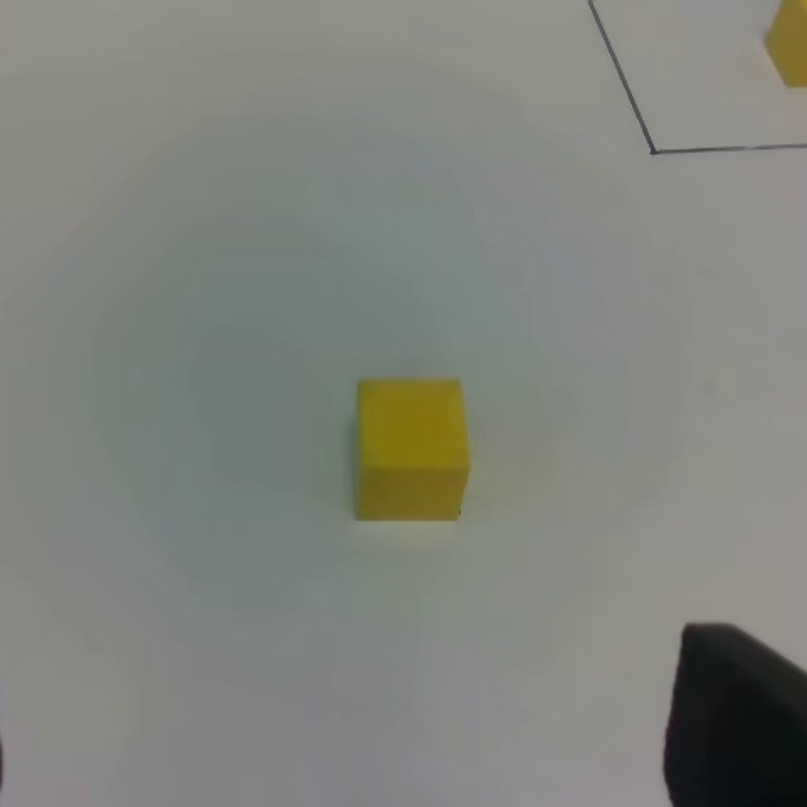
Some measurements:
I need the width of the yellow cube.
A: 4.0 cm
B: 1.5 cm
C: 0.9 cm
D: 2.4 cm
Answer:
A
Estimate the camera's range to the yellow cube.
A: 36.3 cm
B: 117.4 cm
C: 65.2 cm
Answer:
A
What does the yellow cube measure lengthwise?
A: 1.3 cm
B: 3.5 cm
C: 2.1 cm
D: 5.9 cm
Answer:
D
